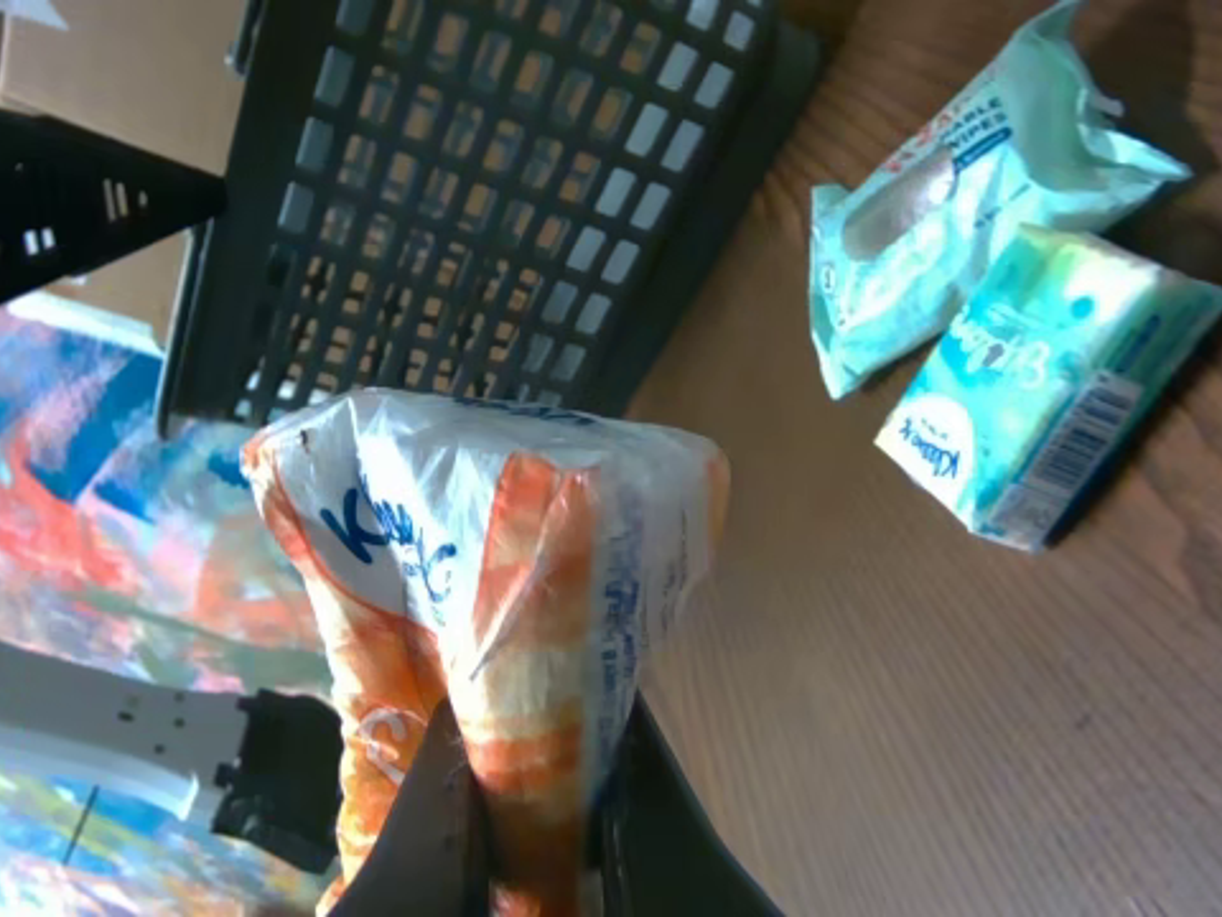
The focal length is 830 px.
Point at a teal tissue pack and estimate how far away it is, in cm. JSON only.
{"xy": [1083, 322], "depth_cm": 19.3}
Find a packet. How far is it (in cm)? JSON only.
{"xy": [1019, 161], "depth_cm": 22.7}
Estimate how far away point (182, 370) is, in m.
0.48
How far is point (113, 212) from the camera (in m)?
0.28
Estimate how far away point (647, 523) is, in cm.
7.4
